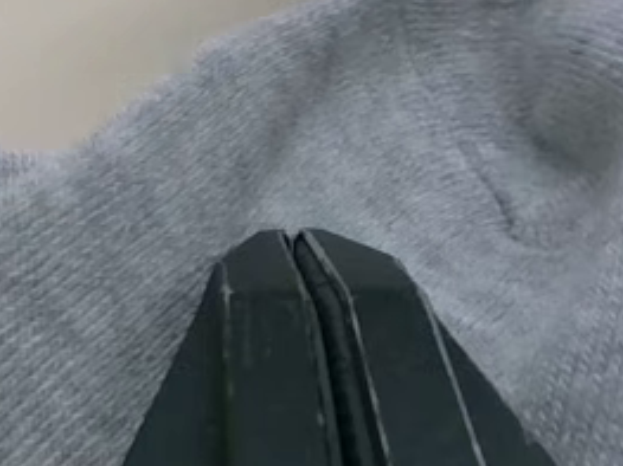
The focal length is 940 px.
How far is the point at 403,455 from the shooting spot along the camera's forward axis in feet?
0.208

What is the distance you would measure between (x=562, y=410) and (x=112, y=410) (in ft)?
0.131

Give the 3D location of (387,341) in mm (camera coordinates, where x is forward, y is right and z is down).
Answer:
(71, 5, 8)

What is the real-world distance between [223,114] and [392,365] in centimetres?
4.8

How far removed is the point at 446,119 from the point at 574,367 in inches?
1.93

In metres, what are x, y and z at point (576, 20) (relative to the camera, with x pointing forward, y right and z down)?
(0.124, 0.034, -0.028)

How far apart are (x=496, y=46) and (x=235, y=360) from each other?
7.9cm

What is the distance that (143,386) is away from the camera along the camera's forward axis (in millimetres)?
81

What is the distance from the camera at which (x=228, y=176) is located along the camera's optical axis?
10.5 centimetres

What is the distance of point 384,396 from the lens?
67mm

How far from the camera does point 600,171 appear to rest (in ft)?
0.390

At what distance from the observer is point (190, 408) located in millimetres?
65

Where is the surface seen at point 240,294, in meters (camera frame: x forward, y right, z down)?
(0.073, -0.006, 0.005)

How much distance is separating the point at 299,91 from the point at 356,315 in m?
0.053

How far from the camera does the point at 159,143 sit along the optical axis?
0.324ft

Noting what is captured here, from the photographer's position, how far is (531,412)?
8.8 centimetres

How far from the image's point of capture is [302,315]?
73 millimetres
